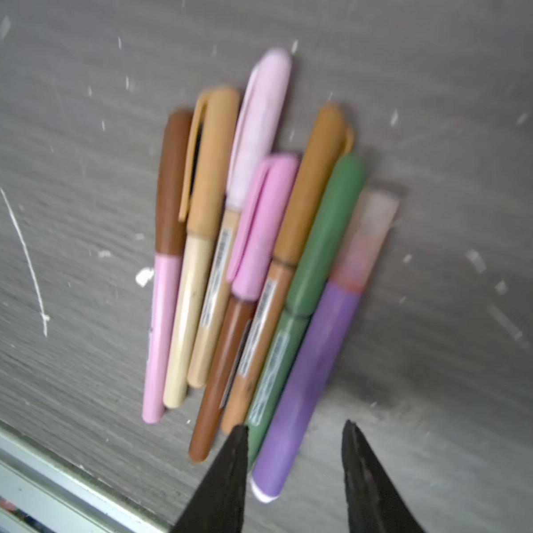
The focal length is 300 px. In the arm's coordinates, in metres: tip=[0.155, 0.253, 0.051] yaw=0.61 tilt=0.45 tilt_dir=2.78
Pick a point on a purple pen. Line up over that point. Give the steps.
Purple pen: at (307, 368)
Spot straight below the gripper: (314, 392)
Gap right in the picture ≈ -0.003 m
Gap up in the picture ≈ 0.008 m
Picture right, in the arm's axes = (cos(yaw), sin(yaw)) = (cos(0.61), sin(0.61)) = (0.820, 0.573)
Picture up, in the arm's axes = (-sin(yaw), cos(yaw)) = (-0.573, 0.820)
Move = gap right · picture right + gap up · picture up = -0.003 · (0.820, 0.573) + 0.008 · (-0.573, 0.820) = (-0.007, 0.005) m
New position = tip + move = (0.155, 0.253) + (-0.007, 0.005) = (0.148, 0.258) m
Distance to move = √((-0.007)² + 0.005²) = 0.009 m
Lined up to begin with (within 0.02 m)? 0.009 < 0.02, so yes
